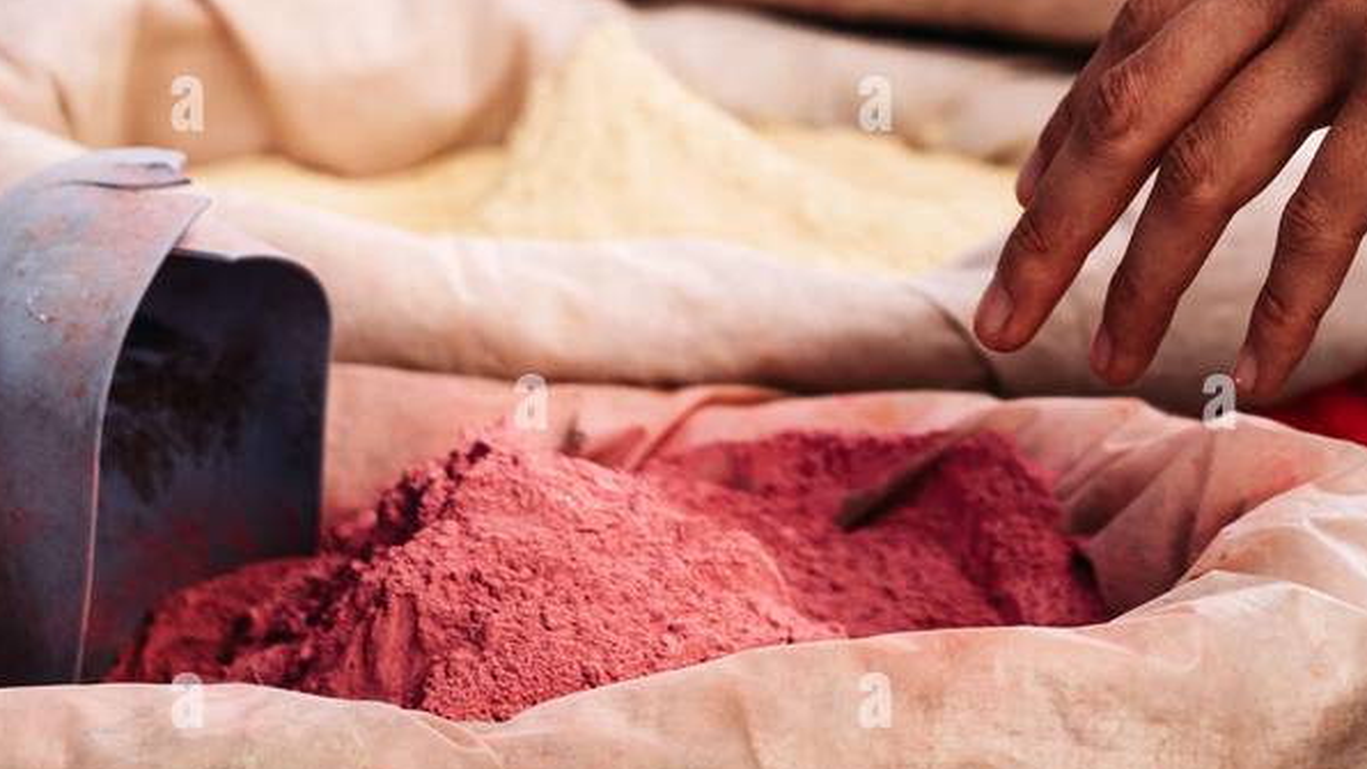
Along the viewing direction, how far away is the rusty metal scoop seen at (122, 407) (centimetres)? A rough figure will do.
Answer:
96 centimeters.
